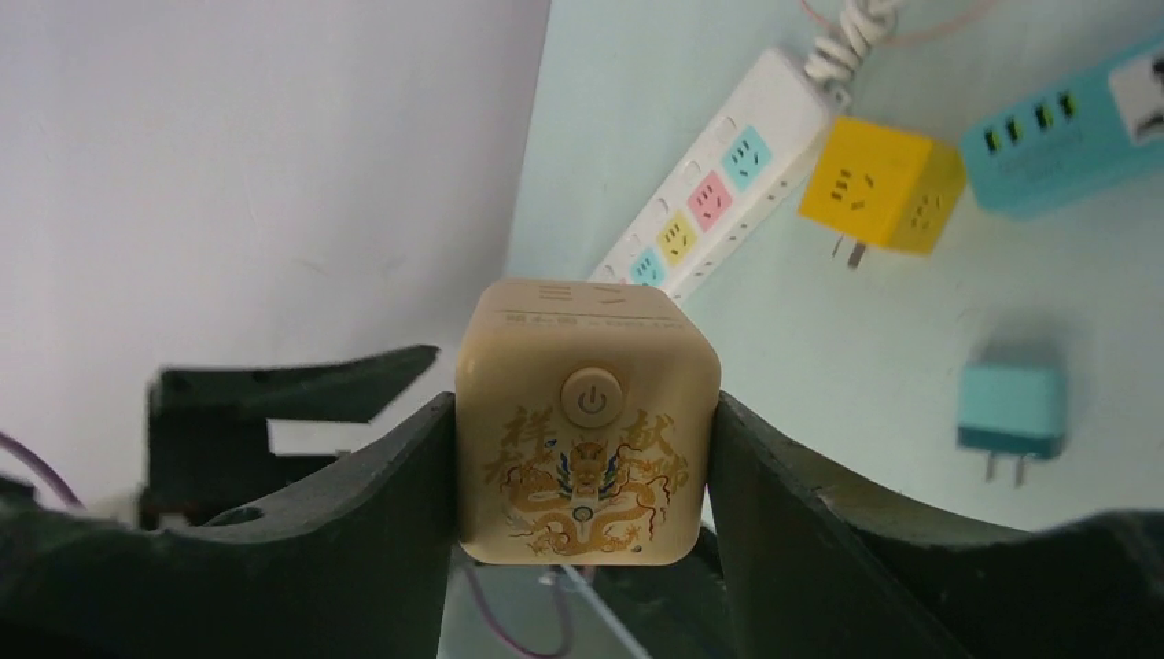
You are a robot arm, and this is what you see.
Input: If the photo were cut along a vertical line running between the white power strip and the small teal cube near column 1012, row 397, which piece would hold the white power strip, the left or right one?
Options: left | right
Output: left
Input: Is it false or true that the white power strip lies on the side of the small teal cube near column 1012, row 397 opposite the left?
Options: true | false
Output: false
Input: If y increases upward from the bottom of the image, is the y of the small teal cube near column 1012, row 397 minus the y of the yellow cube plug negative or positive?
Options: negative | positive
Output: negative
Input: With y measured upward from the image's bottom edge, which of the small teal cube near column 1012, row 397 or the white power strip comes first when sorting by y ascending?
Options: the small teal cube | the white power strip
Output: the small teal cube
